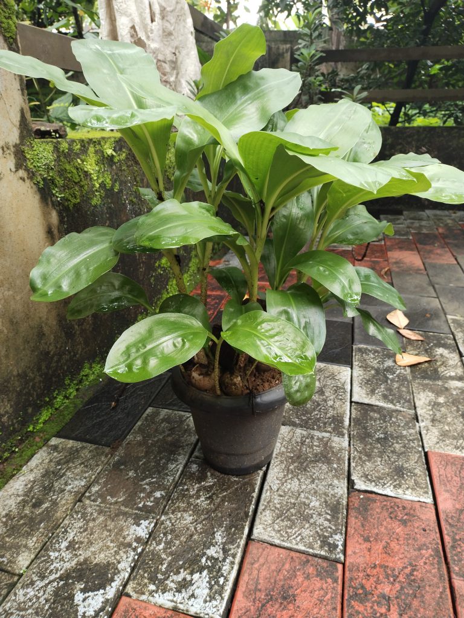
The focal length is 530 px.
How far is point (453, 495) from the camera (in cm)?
95.4
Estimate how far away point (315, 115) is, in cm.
82.0
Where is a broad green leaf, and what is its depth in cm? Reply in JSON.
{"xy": [155, 346], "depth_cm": 75.9}
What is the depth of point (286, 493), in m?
0.96
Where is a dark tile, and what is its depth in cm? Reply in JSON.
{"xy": [110, 414], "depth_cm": 116.2}
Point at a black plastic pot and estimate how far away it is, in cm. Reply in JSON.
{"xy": [233, 425], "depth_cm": 92.8}
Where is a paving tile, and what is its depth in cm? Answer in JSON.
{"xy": [306, 495], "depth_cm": 95.3}
